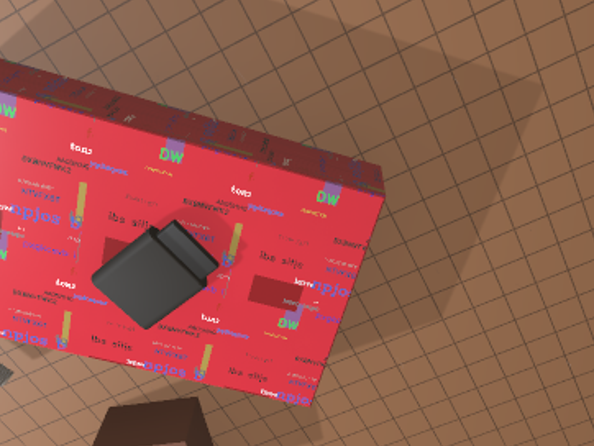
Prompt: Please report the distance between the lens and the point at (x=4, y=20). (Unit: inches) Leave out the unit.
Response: 11.8

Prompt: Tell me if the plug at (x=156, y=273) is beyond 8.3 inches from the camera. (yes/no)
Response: Yes

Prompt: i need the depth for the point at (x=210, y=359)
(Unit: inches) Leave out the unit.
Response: 12.7

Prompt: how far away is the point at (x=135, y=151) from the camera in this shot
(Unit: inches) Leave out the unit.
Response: 11.0

